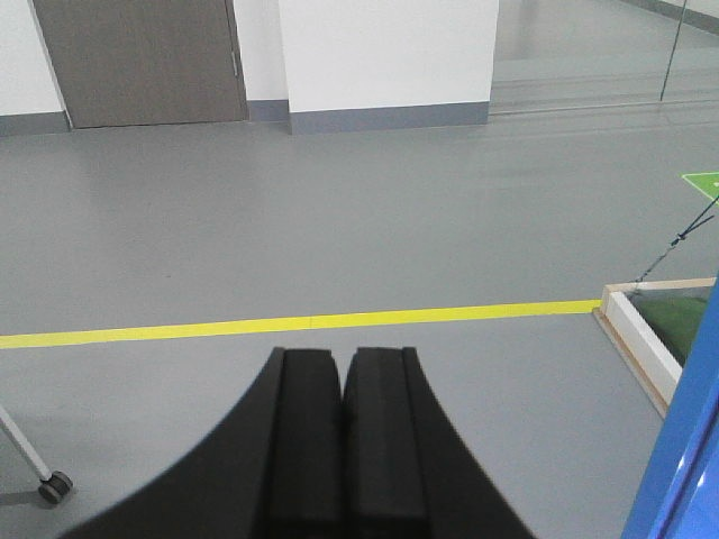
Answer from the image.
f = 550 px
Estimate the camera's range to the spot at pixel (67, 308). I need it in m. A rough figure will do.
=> About 1.6 metres.
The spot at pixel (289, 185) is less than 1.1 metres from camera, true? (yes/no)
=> No.
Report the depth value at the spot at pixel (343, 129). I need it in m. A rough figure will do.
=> About 2.7 metres.
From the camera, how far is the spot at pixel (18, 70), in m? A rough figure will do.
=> About 2.8 metres.
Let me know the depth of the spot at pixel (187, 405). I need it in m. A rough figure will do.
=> About 1.3 metres.
